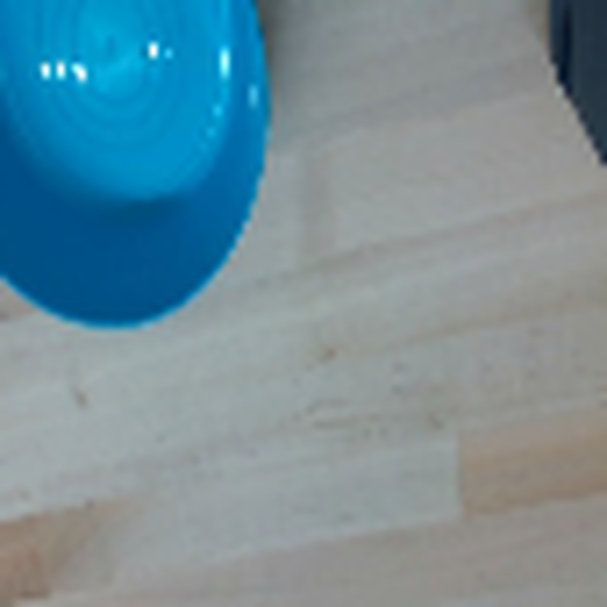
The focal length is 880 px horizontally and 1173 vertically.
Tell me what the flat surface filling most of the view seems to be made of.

It seems to be made of light-coloured wood.

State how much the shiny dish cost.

I can't tell from the photo what the dish cost.

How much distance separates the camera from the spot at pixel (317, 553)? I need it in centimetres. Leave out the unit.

40.3

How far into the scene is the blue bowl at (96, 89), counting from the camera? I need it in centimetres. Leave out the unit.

32.6

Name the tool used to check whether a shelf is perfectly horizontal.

A spirit level

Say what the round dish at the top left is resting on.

It is resting on a pale wooden surface.

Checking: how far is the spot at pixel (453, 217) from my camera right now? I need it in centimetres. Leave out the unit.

34.9

